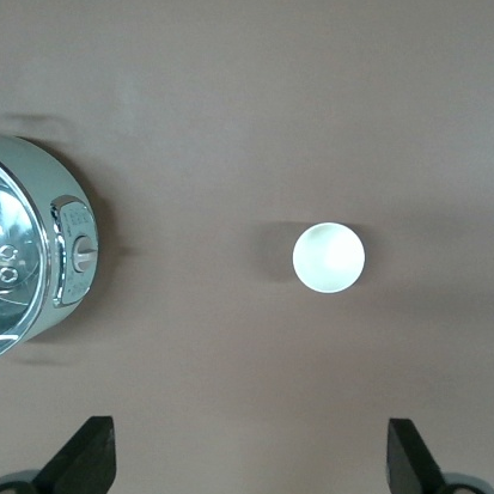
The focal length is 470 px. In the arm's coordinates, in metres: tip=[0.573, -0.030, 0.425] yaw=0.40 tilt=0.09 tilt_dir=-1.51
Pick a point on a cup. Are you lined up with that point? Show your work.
Cup: at (328, 254)
Going straight down, the gripper lands at: (281, 260)
Gap right in the image ≈ 0.054 m
Gap up in the image ≈ 0.016 m
Image right, in the arm's axes = (cos(yaw), sin(yaw)) = (cos(0.40), sin(0.40)) = (0.921, 0.389)
Image up, in the arm's axes = (-sin(yaw), cos(yaw)) = (-0.389, 0.921)
Move = gap right * image right + gap up * image up = 0.054 * (0.921, 0.389) + 0.016 * (-0.389, 0.921) = (0.044, 0.036) m
Goal = tip + move = (0.573, -0.030) + (0.044, 0.036) = (0.617, 0.006) m
Length of the move = sqrt(0.044^2 + 0.036^2) = 0.057 m
Lined up (within 0.02 m)? 0.057 >= 0.02, so no
